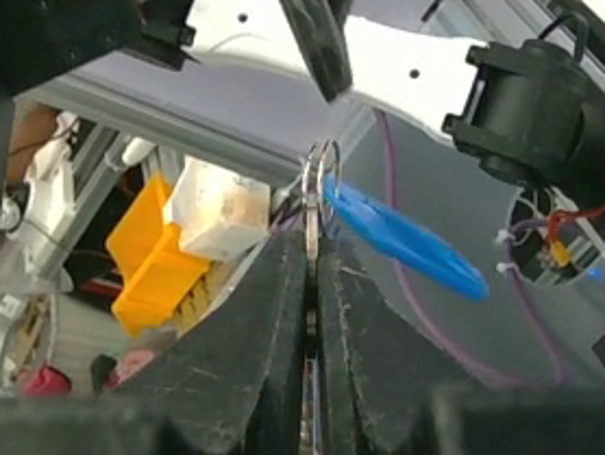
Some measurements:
Input: Judge whether point x=575, y=83 lies more than 40 cm away from the camera.
Output: Yes.
Input: How far does point x=416, y=118 sit from point x=144, y=392 in centimeters?
Output: 47.2
Input: Given point x=360, y=140 and point x=416, y=118, return the one farther from the camera.
Output: point x=360, y=140
Input: Which lies at a shorter distance from the camera: point x=92, y=142 or point x=244, y=249?
Output: point x=244, y=249
